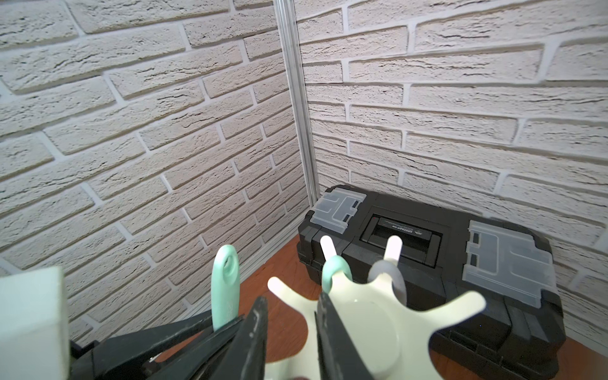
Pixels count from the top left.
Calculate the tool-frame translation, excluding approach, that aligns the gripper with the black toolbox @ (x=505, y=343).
It's 28.1 cm right and 21.3 cm down in the gripper's frame.
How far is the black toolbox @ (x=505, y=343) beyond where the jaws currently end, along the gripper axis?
10.7 cm along the approach axis.
